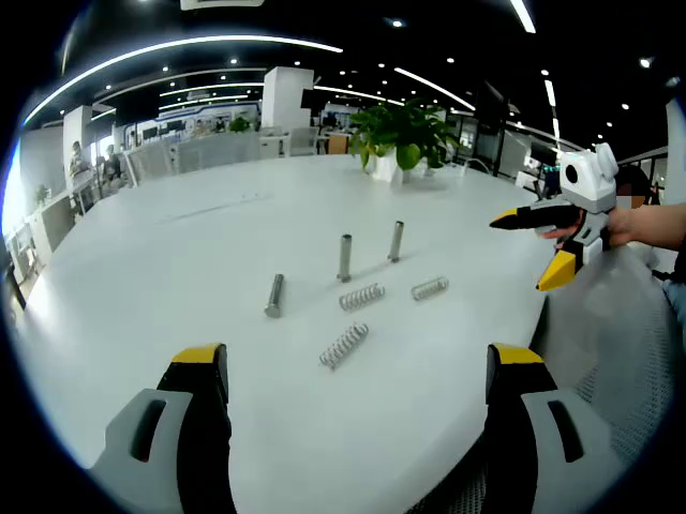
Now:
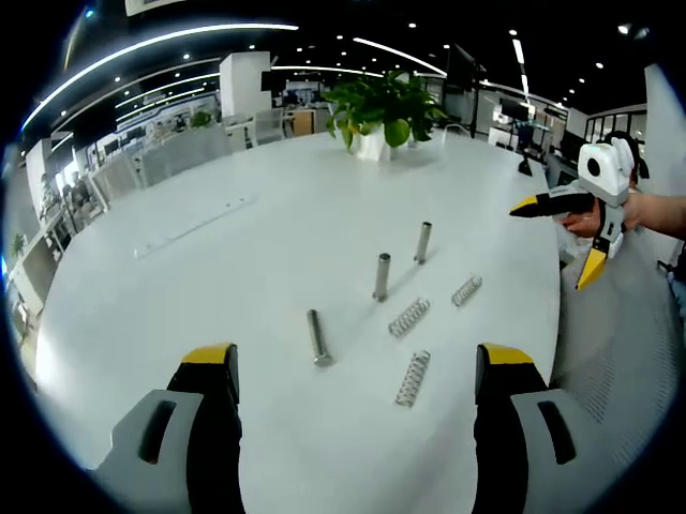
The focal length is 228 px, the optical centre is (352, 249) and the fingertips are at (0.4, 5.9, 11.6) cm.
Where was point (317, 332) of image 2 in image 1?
[277, 289]
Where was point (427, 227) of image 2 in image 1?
[400, 226]
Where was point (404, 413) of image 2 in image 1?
[327, 374]
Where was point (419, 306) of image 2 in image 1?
[374, 290]
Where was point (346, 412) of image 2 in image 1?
[275, 357]
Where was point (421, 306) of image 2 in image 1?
[376, 290]
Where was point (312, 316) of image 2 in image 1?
[279, 278]
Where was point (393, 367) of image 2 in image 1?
[332, 332]
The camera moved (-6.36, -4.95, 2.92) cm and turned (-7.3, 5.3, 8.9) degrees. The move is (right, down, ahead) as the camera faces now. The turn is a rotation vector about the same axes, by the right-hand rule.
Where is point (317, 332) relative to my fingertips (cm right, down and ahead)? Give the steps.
In image 1: (277, 289)
Lens distortion: small
With the camera's turn undone = (277, 289) rotated by (7.3, -5.3, -8.9) degrees = (260, 273)
Shift in y = 273 - 332 = -59 px
Pixels from centre = 273 - 249 = 24 px
Depth = (focal length * move down - pixels from centre * move ahead) / shift = (228 * (-4.95) - 24 * 2.92) / (-59) = (-1128.6 - 70.08) / (-59) = -1198.68 / (-59) = 20.3 cm
Right of the camera: about -3.3 cm
Down from the camera: about 7.9 cm
Offset = (right, down, depth) - fingertips = (-3.3, 7.9, 20.3) - (0.4, 5.9, 11.6) = (-3.7, 2.0, 8.7) cm
Is that point where the fingertips would close? no
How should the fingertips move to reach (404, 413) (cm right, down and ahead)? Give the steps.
In image 1: (327, 374)
Lens distortion: too large to triangulate
Depth: about 14.5 cm
Right of the camera: about 4.3 cm
Down from the camera: about 13.4 cm
Offset = (right, down, depth) - fingertips = (4.3, 13.4, 14.5) - (0.4, 5.9, 11.6) = (3.9, 7.5, 2.9) cm
Is that point where the fingertips would close? no
